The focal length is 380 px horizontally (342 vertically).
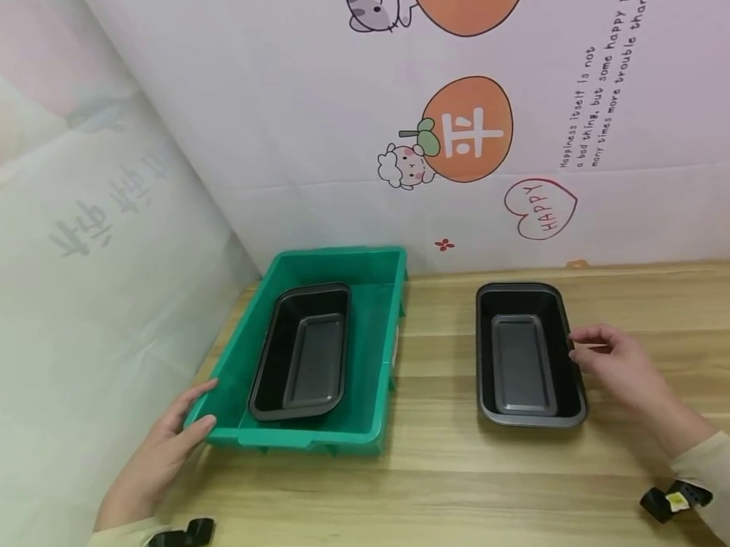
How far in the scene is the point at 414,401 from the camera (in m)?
0.542

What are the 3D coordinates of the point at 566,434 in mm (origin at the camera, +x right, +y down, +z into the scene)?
(254, 227, 453)

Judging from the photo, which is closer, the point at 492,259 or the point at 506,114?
the point at 506,114

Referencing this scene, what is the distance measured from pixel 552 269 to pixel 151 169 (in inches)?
26.31

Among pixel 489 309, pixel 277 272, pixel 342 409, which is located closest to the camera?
pixel 342 409

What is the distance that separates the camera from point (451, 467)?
454mm

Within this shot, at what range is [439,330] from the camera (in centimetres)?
62.4

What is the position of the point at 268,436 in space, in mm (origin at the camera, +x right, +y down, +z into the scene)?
(-109, 207, 451)

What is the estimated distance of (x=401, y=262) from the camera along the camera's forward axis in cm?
63.0

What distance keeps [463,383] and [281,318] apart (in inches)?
12.88

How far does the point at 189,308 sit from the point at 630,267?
0.763 m

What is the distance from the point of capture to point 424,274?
726mm

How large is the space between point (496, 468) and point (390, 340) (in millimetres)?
214

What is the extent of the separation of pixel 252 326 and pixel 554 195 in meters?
0.522

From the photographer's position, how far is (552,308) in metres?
0.589

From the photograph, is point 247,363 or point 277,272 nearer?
point 247,363

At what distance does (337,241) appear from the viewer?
0.700 meters

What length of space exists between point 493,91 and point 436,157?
12.0 cm

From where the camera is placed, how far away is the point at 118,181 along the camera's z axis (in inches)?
20.00

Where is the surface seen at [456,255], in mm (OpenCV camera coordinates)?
(171, -37, 684)

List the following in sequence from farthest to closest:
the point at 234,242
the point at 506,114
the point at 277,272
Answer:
the point at 234,242 → the point at 277,272 → the point at 506,114

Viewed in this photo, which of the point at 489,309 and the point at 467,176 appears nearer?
the point at 467,176

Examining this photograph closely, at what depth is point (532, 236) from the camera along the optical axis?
62.0cm
